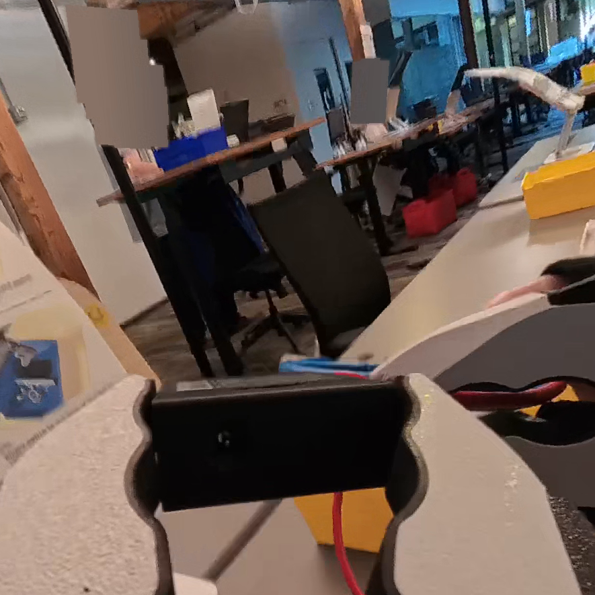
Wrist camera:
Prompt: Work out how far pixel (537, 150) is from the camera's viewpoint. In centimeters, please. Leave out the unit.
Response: 278.4

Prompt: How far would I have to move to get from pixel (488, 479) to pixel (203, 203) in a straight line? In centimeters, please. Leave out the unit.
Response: 313.6

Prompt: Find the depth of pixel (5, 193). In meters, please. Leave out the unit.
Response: 2.942

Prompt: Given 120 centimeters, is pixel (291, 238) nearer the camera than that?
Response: no

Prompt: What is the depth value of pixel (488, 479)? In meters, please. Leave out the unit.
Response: 0.090

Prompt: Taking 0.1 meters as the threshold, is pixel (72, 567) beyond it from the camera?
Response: no

